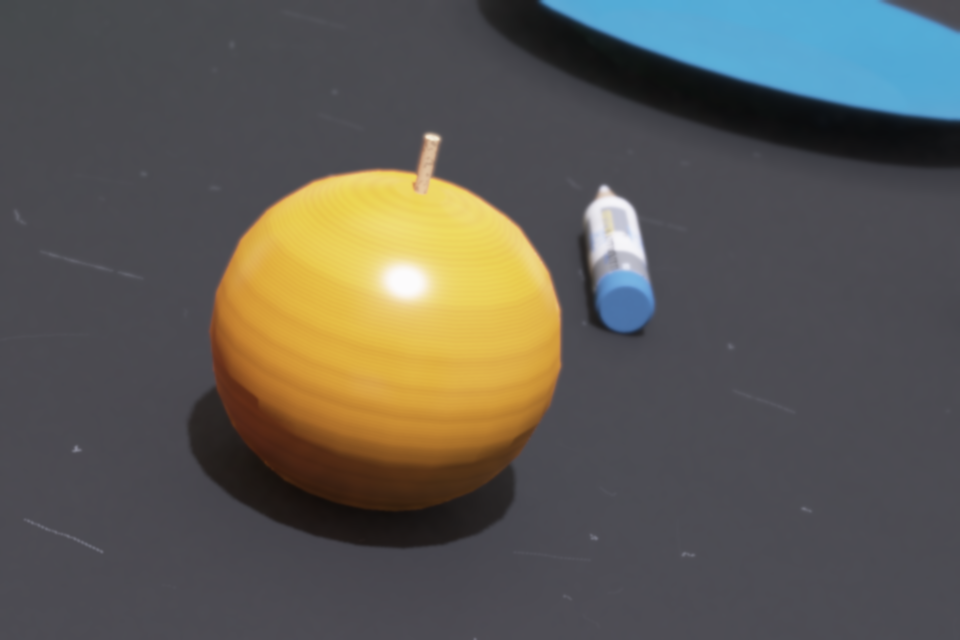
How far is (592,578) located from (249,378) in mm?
73

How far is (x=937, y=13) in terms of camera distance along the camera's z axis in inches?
35.60

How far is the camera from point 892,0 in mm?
909

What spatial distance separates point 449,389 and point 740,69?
0.419 metres

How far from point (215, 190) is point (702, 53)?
298 millimetres

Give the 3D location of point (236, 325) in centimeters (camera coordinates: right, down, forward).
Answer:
(-4.2, 0.1, 29.2)

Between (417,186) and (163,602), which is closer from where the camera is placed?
(163,602)

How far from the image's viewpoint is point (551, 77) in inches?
24.17

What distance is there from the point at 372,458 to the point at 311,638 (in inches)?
1.26

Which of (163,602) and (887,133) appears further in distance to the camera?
(887,133)

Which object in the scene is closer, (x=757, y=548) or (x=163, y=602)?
(x=163, y=602)

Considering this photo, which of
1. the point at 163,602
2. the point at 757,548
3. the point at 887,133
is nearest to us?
the point at 163,602

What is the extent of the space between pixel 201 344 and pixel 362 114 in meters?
0.181

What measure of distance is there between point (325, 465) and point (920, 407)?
7.21 inches

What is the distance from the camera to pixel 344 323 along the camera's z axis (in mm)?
281

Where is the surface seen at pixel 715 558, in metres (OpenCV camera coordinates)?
(0.045, 0.045, 0.326)

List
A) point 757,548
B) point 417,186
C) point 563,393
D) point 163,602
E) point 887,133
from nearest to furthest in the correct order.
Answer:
1. point 163,602
2. point 417,186
3. point 757,548
4. point 563,393
5. point 887,133

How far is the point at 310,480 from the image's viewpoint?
29.5cm

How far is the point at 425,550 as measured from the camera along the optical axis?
305 millimetres

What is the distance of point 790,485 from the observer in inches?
14.22

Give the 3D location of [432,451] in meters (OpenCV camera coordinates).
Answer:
(-0.008, 0.022, 0.287)

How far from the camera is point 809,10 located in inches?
30.05

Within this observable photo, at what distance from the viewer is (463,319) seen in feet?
0.930
